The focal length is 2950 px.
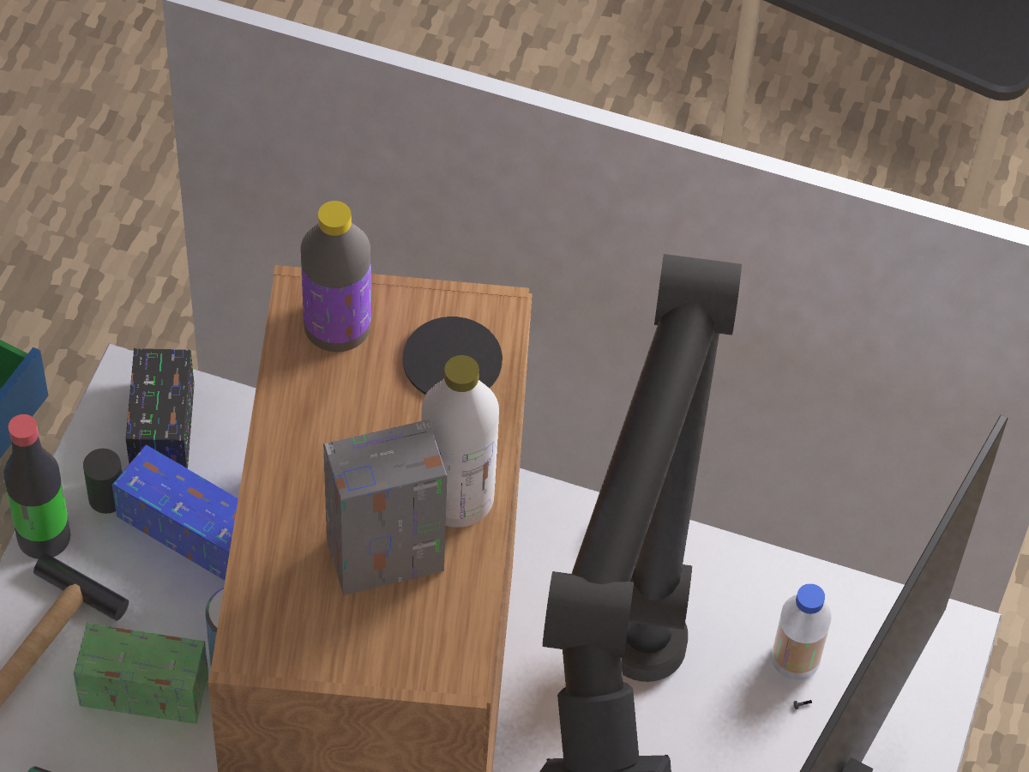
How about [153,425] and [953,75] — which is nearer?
[153,425]

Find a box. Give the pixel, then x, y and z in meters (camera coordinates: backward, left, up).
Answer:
(177, 509), at (-3.260, 0.372, -0.136)

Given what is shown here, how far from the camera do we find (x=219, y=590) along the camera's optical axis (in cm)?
315.0

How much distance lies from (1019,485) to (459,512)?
1070 mm

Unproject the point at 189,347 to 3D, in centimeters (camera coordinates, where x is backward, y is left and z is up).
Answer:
(-430.8, 47.6, 5.6)

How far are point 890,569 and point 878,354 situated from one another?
1.510ft

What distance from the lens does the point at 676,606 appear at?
3.131 meters

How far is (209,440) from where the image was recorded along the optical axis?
3394 millimetres

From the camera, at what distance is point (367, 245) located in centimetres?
272.4

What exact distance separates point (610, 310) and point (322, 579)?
3.046ft

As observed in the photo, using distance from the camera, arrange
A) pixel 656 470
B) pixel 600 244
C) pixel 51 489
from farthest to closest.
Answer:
pixel 600 244
pixel 51 489
pixel 656 470

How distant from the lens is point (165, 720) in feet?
10.485

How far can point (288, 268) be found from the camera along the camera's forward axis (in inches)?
112.74

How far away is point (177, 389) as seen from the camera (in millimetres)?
3344

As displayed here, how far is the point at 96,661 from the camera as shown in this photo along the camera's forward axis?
3.147 m

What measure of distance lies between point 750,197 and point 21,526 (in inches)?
34.73

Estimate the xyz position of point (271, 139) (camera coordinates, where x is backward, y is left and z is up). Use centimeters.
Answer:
(-346.1, 28.6, 29.0)

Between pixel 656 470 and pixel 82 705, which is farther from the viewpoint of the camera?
pixel 82 705
